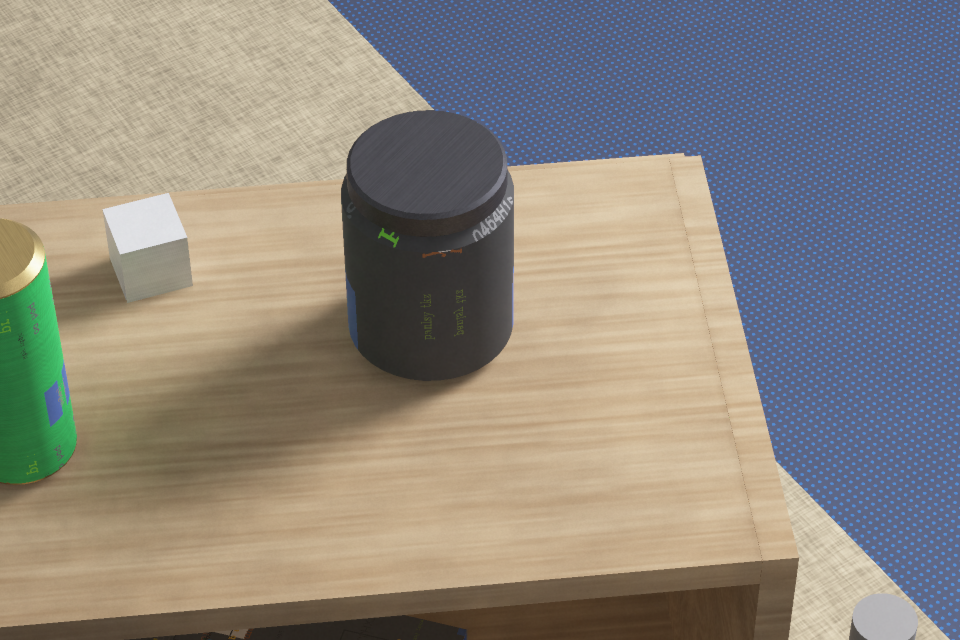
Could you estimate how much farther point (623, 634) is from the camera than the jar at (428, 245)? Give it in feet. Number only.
1.1
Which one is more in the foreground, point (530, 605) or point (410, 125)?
point (410, 125)
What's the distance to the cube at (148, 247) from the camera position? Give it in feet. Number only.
4.3
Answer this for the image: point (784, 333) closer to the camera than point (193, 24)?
nope
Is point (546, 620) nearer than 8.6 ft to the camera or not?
yep
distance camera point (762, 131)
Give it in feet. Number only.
10.2
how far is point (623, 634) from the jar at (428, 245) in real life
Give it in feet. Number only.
1.3
